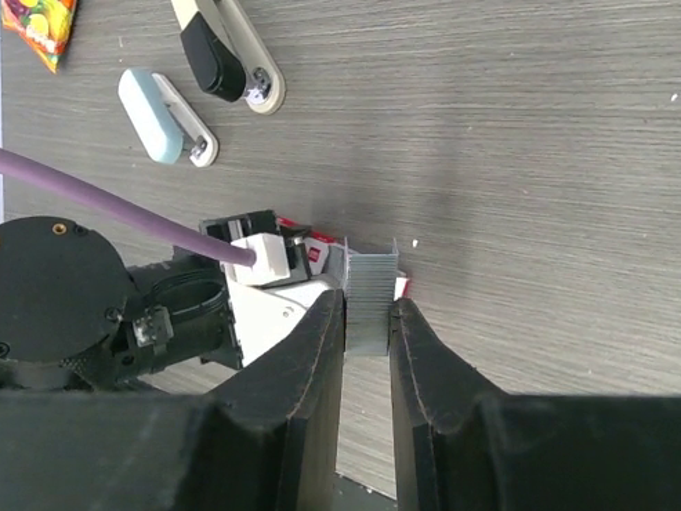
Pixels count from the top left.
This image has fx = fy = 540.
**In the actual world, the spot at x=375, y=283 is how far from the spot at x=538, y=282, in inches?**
about 8.4 inches

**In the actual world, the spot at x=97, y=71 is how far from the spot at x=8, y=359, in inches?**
about 17.5 inches

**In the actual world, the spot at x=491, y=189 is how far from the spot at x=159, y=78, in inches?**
about 12.5 inches

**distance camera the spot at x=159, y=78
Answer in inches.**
about 18.9 inches

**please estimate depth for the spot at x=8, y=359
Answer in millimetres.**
about 194 millimetres

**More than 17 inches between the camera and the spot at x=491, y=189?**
no

